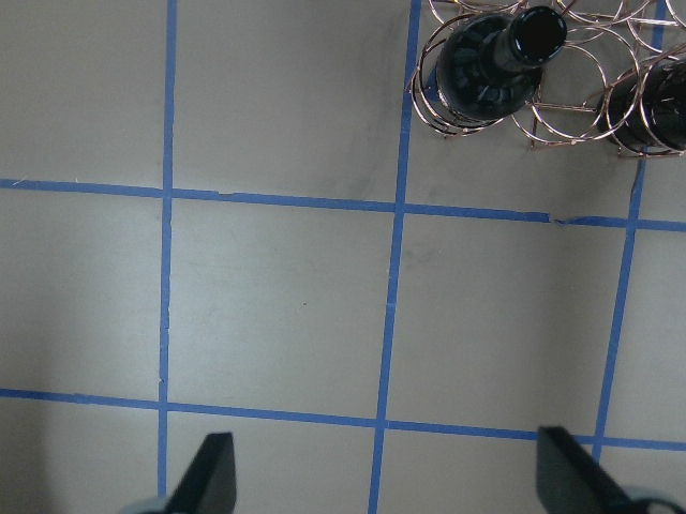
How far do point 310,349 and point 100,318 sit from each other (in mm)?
234

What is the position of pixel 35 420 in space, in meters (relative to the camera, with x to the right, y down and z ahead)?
(-0.361, 0.192, 0.567)

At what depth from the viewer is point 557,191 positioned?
503 millimetres

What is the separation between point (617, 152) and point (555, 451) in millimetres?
449

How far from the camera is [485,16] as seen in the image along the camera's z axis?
1.086 feet

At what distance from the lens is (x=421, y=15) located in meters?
0.48

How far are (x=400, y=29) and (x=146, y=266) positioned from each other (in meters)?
0.36

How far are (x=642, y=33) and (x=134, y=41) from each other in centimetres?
50.3

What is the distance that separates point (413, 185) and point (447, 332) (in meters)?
0.16

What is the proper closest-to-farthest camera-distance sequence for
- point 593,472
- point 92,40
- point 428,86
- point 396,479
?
point 593,472 → point 428,86 → point 92,40 → point 396,479

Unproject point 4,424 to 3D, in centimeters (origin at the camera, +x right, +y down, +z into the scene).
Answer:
(-39.9, 19.8, 57.0)

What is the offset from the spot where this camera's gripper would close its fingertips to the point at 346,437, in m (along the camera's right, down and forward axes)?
(-0.014, 0.145, 0.393)

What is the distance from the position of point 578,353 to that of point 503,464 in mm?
148

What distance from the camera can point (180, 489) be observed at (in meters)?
0.11

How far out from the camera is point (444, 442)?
549mm

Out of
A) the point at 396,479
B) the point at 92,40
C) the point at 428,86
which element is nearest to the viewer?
the point at 428,86

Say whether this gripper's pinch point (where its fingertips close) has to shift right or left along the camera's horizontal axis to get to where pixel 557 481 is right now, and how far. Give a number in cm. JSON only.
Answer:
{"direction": "right", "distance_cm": 4.5}

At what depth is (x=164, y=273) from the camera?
53.5 cm

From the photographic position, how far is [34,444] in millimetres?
572

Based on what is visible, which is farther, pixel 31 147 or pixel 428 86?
pixel 31 147

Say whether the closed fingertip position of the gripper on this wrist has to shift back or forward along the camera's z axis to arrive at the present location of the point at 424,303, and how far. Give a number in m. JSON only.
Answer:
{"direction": "forward", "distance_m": 0.367}

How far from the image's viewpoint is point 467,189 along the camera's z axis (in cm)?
50.7

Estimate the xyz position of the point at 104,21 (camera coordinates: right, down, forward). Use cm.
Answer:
(-24.8, -23.5, 49.9)

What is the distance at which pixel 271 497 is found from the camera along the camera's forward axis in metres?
0.57

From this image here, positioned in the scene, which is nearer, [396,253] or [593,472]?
[593,472]

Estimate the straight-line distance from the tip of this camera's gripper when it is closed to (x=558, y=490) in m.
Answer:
0.05
